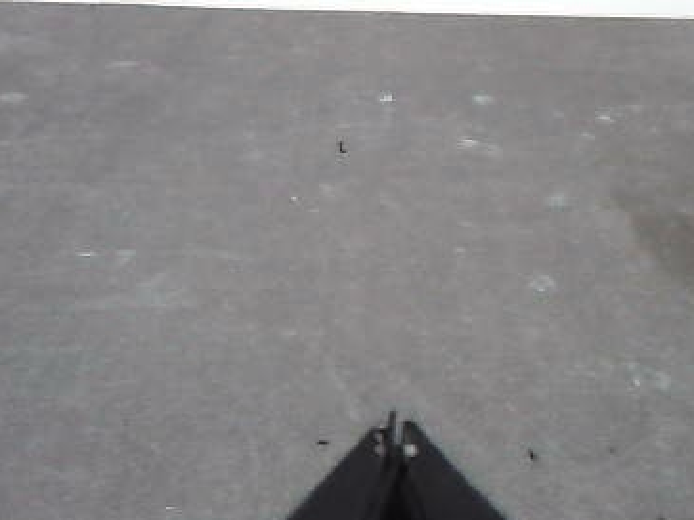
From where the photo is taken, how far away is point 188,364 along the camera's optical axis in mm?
337

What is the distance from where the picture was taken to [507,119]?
1.790 ft

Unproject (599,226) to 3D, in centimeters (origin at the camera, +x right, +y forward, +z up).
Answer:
(12.7, 43.2, 1.7)

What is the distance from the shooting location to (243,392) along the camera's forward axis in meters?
0.323

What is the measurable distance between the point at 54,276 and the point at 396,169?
19.2 cm

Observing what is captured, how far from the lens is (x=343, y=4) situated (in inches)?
28.73

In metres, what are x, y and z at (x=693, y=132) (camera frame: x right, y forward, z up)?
(0.215, 0.531, 0.079)

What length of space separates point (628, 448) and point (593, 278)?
0.110 m

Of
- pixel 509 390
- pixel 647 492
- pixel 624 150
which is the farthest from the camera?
pixel 624 150

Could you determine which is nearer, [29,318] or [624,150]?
[29,318]

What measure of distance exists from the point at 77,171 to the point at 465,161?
214 millimetres

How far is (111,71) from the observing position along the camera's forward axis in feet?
1.995

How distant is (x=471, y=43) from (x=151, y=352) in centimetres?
42.2

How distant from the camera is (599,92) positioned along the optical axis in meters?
0.586

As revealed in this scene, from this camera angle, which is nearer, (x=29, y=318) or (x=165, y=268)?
(x=29, y=318)

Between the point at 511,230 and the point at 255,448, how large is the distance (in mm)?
191

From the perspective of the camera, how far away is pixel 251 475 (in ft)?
0.943

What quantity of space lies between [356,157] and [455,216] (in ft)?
0.275

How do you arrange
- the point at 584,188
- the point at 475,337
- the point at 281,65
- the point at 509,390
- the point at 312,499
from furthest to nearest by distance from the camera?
the point at 281,65, the point at 584,188, the point at 475,337, the point at 509,390, the point at 312,499

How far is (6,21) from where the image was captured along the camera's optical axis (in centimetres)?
69.6

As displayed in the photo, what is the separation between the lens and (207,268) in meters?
0.396

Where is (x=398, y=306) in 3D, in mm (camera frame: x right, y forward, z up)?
(22, 371, -20)
